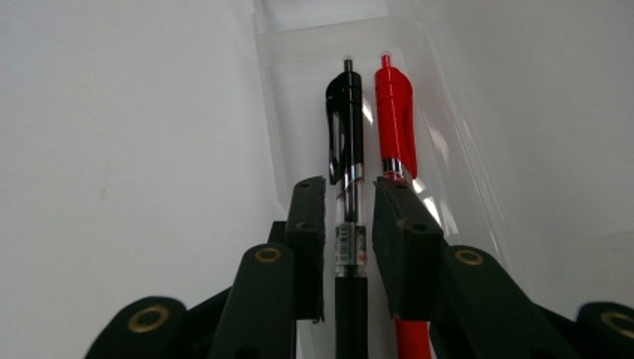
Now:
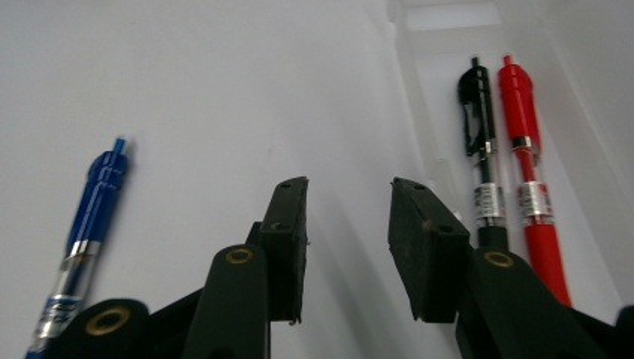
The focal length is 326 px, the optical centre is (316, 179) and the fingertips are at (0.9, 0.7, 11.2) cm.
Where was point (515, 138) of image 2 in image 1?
[385, 160]
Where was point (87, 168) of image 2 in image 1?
out of view
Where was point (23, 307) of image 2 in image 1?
out of view
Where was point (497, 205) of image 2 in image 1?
[353, 251]
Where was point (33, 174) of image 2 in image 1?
out of view
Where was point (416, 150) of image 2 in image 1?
[272, 181]
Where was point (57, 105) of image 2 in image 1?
out of view
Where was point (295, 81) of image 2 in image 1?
[139, 100]
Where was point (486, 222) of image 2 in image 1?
[342, 271]
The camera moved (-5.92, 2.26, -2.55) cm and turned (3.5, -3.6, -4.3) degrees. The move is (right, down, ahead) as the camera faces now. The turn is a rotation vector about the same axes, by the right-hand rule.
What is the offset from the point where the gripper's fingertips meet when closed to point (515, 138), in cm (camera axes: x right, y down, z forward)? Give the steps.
Same point in image 1: (385, 160)
Lens distortion: small
Without the rotation = (385, 160) rotated by (-3.5, 3.6, 4.3) degrees = (407, 186)
Parallax in x = 407 - 515 = -108 px
Pixels from centre = 407 - 316 = 91 px
Depth = (focal length * move right - pixels from centre * move ahead) / parallax = (326 * (-5.92) - 91 * (-2.55)) / (-108) = (-1929.92 - (-232.05)) / (-108) = -1697.87 / (-108) = 15.7 cm
Right of the camera = (x - centre x) * depth / focal length = (515 - 316) * 15.7 / 326 = 9.6 cm
Down from the camera = (y - centre y) * depth / focal length = (138 - 179) * 15.7 / 326 = -2.0 cm
From the fingertips = (right, down, depth) - fingertips = (9.6, -2.0, 15.7) - (0.9, 0.7, 11.2) = (8.7, -2.7, 4.5) cm
Between the fingers? no
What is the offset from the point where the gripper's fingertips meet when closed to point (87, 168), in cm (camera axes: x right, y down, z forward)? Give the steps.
Same point in image 1: out of view, so can't triangulate
Depth by eye: about 16.5 cm
Right of the camera = (x - centre x) * depth / focal length = (87 - 316) * 16.5 / 326 = -11.6 cm
Down from the camera = (y - centre y) * depth / focal length = (168 - 179) * 16.5 / 326 = -0.6 cm
From the fingertips = (right, down, depth) - fingertips = (-11.6, -0.6, 16.5) - (0.9, 0.7, 11.2) = (-12.5, -1.3, 5.3) cm
Between the fingers? no
